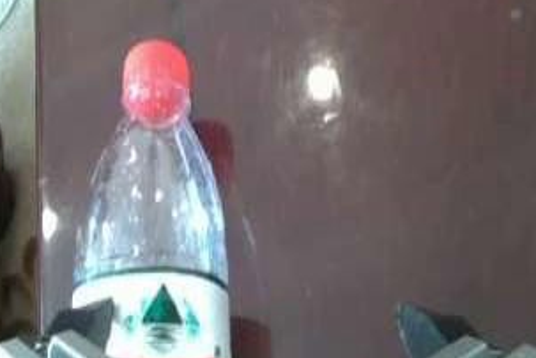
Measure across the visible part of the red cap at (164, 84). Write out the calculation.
Actual span ≈ 3.0 cm
Opposite edges: (122, 84), (188, 84)
Span in pixels = 188 − 122 = 66 px
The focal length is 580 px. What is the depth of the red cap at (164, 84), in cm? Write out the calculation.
Distance from the camera = focal length × actual span / span in pixels = 580 × 3.0 / 66 = 26.4 cm
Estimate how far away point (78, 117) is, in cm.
32.9
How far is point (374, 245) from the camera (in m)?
0.239
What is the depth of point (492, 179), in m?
0.230
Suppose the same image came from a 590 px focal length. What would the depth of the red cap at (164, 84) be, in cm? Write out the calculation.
Distance from the camera = focal length × actual span / span in pixels = 590 × 3.0 / 66 = 26.8 cm
